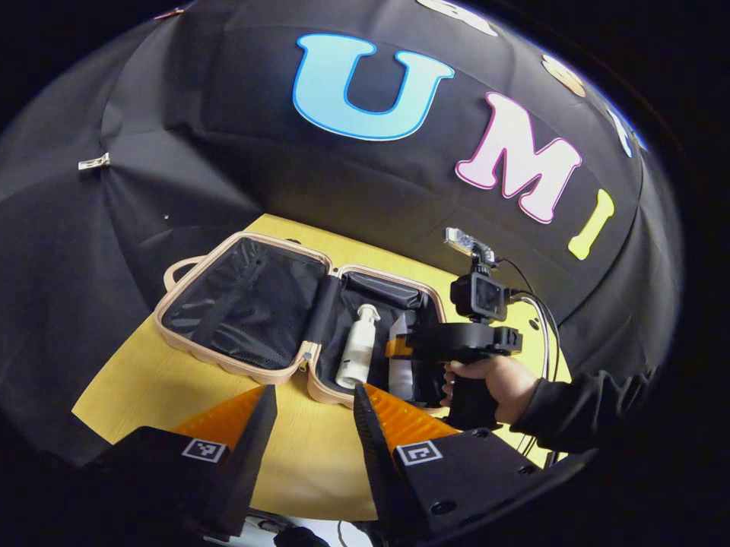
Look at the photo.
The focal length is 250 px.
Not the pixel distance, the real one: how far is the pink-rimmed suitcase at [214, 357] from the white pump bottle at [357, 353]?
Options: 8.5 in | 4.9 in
8.5 in

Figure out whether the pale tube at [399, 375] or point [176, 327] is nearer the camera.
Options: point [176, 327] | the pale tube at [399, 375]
point [176, 327]

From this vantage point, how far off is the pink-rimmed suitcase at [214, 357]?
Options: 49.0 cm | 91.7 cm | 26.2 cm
26.2 cm

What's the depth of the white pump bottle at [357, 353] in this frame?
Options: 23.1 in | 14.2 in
14.2 in

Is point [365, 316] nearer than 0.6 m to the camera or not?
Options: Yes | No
Yes

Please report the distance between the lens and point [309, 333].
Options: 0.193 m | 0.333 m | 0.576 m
0.333 m

